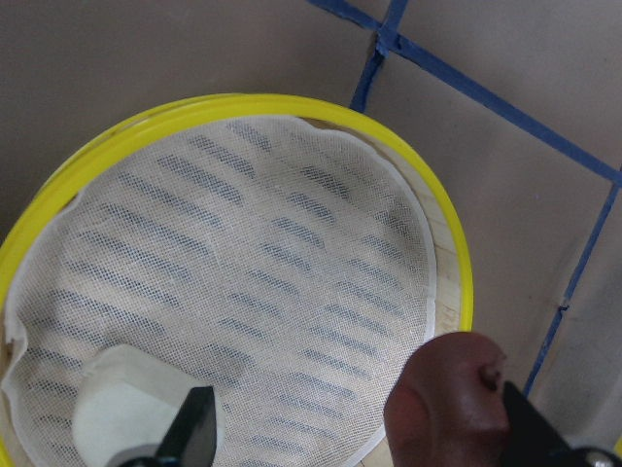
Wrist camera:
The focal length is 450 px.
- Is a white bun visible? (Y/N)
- Y
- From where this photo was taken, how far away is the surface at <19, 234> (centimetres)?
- 14.7 centimeters
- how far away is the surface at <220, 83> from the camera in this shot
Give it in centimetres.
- 21.7 centimeters
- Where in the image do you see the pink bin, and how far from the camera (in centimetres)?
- I'd need a view that shows the pink bin, and this one doesn't.
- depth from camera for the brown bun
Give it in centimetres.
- 14.2 centimeters
